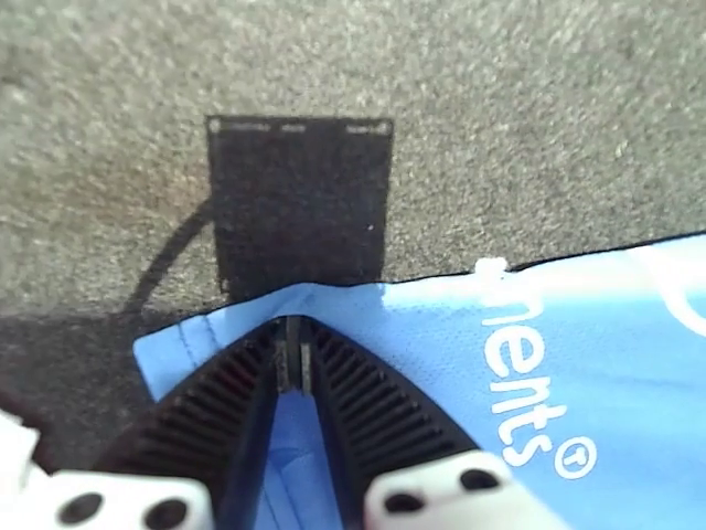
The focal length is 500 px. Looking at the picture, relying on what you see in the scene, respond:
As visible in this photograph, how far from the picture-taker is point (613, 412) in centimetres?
14.3

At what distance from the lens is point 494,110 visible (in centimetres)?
11.1

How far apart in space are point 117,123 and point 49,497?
70 millimetres

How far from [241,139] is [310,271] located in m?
0.036

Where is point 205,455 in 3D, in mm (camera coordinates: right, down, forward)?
(-23, 34, 85)

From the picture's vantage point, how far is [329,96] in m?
0.106

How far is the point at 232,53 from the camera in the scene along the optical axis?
101 mm

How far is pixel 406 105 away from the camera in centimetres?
10.9

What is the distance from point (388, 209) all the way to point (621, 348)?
0.078 m

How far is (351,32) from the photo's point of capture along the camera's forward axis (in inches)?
3.98

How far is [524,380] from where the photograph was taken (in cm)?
13.9

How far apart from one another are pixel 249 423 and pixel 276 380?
0.075ft

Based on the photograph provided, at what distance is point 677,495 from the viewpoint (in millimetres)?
152

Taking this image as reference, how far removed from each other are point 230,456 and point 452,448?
38mm

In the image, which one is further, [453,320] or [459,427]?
[453,320]

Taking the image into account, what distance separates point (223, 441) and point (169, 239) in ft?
0.162

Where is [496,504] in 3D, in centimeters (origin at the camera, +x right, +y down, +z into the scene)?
(2.3, 3.6, 7.3)

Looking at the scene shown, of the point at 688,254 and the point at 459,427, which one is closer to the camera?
the point at 459,427

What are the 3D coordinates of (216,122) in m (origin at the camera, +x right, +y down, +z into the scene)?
(-0.026, -0.028, 0.106)

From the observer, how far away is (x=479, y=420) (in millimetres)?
139
